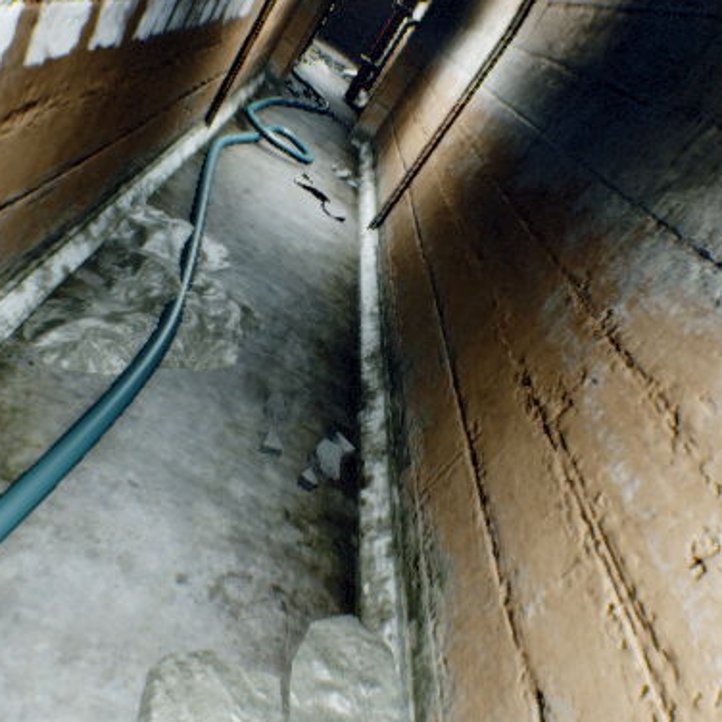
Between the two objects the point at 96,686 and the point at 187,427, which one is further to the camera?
the point at 187,427

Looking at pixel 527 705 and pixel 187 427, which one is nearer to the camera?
pixel 527 705

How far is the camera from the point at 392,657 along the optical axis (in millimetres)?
2029

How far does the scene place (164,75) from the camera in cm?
262

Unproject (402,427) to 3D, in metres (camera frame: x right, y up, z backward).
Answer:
(0.19, -0.29, -2.89)

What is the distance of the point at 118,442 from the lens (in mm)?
2164

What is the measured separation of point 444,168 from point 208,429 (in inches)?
112

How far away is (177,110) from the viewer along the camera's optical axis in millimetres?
3424

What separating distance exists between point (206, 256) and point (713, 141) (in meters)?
2.52

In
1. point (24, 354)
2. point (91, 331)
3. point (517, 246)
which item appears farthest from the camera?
point (517, 246)

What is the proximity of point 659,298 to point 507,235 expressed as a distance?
1.20 meters

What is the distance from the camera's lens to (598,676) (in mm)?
1402

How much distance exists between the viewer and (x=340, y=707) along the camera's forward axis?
73.7 inches

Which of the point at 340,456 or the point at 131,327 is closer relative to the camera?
the point at 131,327

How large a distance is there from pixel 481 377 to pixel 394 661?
1053mm

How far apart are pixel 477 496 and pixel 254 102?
18.2 ft

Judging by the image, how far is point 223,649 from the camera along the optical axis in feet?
6.08

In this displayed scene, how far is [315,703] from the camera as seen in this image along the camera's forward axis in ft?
6.13

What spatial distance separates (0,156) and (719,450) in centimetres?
182

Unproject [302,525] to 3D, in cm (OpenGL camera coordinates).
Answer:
(-23, -62, -241)

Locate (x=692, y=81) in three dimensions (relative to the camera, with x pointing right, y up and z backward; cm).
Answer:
(118, 100, -214)

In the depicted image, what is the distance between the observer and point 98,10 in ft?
4.97

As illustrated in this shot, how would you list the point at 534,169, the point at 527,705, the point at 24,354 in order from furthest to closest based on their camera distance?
the point at 534,169 → the point at 24,354 → the point at 527,705
